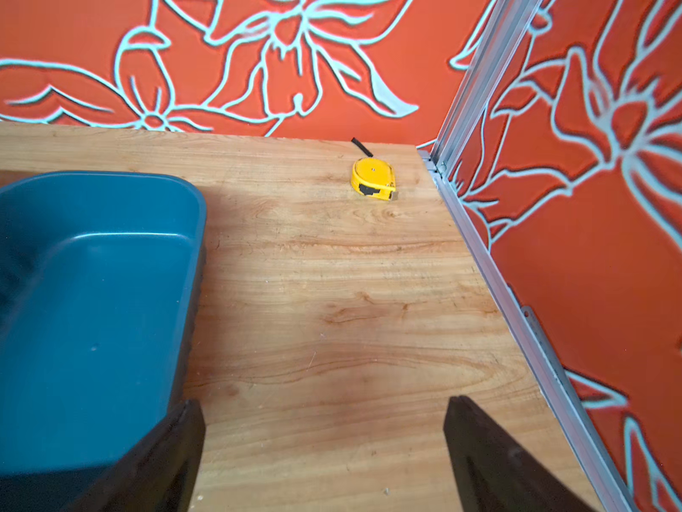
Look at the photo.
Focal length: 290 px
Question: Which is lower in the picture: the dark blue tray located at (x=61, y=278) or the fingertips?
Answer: the fingertips

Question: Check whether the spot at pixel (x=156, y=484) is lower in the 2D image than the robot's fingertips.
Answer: yes

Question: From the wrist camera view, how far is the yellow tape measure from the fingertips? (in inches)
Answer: 12.7 inches

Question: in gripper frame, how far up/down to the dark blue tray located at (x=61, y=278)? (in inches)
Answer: down 1.8 inches

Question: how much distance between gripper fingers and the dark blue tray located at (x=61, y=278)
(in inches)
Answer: 11.0 inches

